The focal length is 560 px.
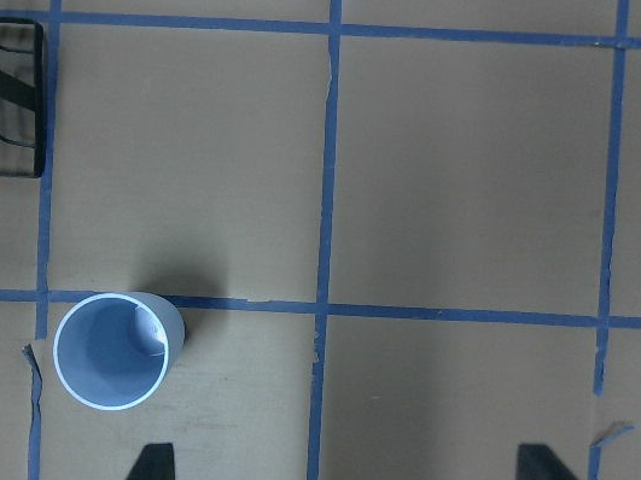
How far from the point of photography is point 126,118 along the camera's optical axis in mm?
477

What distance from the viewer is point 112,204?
0.48m

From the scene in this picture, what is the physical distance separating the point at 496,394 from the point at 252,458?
0.22 meters

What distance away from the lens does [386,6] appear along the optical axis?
0.48 m

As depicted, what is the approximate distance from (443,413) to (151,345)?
0.26 meters

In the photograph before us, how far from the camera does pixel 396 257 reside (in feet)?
1.58

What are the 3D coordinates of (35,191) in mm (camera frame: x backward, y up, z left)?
(-474, 42, 246)

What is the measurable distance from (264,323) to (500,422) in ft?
0.72

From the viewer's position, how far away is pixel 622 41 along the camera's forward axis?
1.607 ft

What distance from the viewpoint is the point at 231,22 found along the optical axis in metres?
0.48

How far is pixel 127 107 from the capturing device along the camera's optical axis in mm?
477

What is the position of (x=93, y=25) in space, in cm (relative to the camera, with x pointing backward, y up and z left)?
(-47.7, 18.4, 19.5)

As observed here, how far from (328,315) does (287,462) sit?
13.3cm

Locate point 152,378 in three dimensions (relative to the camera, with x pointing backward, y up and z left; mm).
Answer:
(-437, -110, 133)

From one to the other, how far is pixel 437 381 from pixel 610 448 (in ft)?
0.53

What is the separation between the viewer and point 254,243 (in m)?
0.48

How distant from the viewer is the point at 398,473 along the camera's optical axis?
0.48m

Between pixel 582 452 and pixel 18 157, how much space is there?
54.8cm
